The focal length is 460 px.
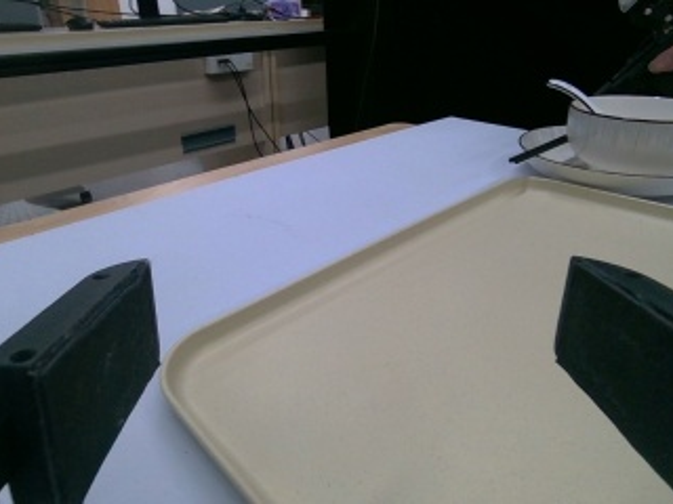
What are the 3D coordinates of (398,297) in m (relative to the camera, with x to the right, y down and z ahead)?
(0.037, 0.027, 0.280)

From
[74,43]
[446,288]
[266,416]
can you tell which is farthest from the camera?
[74,43]

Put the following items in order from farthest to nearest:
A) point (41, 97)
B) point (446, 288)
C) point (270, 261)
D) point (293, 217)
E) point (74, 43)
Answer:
point (41, 97), point (74, 43), point (293, 217), point (270, 261), point (446, 288)

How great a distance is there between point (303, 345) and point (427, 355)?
0.06 metres

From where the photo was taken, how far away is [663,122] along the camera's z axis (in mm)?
373

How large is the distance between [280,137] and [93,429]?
1.66 m

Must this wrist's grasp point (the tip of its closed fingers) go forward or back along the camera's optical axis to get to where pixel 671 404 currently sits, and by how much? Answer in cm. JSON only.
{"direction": "back", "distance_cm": 4.2}

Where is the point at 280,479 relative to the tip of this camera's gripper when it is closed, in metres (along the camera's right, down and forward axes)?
(-0.023, 0.079, 0.057)

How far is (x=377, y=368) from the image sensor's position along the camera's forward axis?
0.23m

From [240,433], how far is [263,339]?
0.06 meters

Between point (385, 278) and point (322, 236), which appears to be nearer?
point (385, 278)

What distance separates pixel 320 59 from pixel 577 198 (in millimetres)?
1382

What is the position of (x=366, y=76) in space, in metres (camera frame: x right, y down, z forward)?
(0.090, -0.532, 1.391)

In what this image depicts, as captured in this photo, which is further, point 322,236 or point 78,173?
point 78,173

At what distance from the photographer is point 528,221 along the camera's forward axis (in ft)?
1.22

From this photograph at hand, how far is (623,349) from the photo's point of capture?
80mm

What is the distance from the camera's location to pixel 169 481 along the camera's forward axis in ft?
0.56

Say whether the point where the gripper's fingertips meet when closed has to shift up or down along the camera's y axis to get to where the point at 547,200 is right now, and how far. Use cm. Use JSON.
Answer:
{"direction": "up", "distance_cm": 5.3}

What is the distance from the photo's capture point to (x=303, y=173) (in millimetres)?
490

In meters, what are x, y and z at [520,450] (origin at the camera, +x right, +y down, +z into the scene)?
(0.072, 0.079, 0.184)

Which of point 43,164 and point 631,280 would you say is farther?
point 43,164

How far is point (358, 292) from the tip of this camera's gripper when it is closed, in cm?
17.0

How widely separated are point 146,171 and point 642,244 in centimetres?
138.5

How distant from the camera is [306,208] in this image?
405mm

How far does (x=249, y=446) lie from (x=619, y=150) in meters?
0.38

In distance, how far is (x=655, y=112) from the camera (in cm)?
45.0

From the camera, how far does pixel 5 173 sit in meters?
1.17
